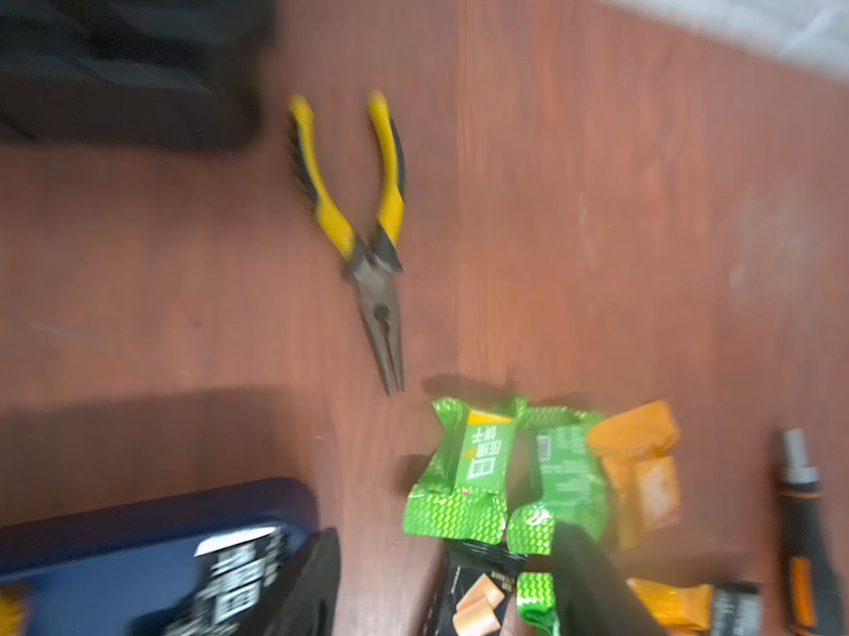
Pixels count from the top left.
how far from the short screwdriver are the gripper tips right now
[inches] Round it.
approximately 14 inches
Which direction along each gripper axis, and how far, to get the fingertips on the black packet at (472, 559)? [inches] Round it.
0 inches to the right / 6 inches down / 3 inches forward
